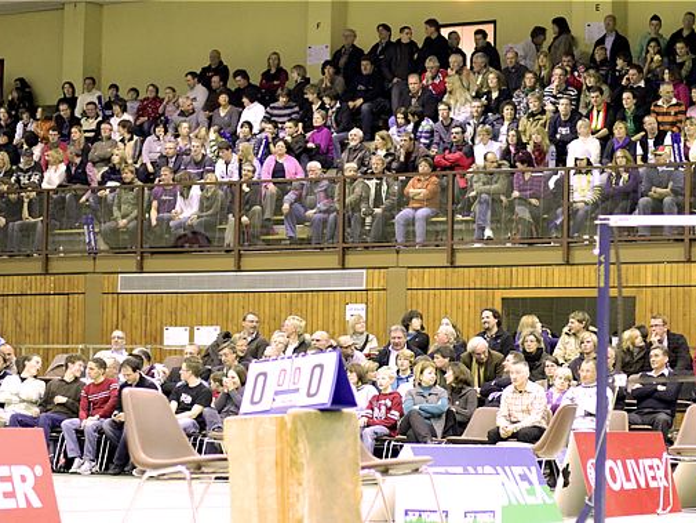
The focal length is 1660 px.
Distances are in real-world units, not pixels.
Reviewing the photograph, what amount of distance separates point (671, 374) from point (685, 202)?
3.55 m

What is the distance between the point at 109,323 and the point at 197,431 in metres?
7.73

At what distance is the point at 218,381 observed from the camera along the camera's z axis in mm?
16863

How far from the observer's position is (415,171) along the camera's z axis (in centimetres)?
2100

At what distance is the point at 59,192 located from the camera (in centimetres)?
2266

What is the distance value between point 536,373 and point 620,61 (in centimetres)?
713

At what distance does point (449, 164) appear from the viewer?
68.4 feet

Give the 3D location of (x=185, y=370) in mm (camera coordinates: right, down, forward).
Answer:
(-1660, 1111, 16964)

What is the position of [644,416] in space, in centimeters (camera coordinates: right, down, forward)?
(276, 144, 1537)

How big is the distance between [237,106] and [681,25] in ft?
22.2

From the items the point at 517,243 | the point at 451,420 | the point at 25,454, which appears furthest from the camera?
the point at 517,243

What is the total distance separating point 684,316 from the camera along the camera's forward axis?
20177 mm

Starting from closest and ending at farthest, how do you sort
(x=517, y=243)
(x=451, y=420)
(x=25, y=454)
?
(x=25, y=454) < (x=451, y=420) < (x=517, y=243)

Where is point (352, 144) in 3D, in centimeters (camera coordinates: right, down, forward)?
(5, -154, 2186)

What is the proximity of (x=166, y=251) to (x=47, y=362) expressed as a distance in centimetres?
288

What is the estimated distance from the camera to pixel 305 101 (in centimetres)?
2407

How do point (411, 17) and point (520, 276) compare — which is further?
point (411, 17)

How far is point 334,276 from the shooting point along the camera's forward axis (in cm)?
2178

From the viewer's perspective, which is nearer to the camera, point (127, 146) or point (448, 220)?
point (448, 220)

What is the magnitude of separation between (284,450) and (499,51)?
19689 millimetres

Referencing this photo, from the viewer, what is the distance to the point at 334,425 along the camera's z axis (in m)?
7.50

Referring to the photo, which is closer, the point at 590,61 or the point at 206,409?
the point at 206,409

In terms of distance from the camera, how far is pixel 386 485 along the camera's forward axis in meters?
11.4
